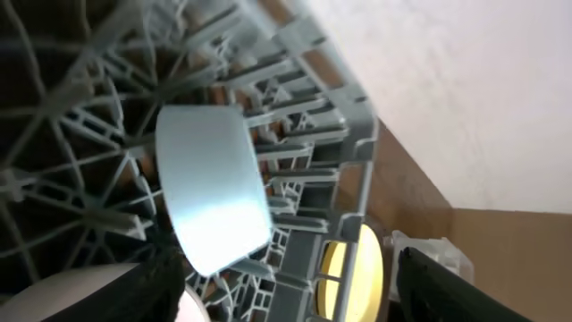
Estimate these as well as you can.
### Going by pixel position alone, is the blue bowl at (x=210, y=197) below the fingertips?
no

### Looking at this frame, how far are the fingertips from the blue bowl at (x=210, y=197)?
7.7 cm

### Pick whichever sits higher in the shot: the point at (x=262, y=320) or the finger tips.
the finger tips

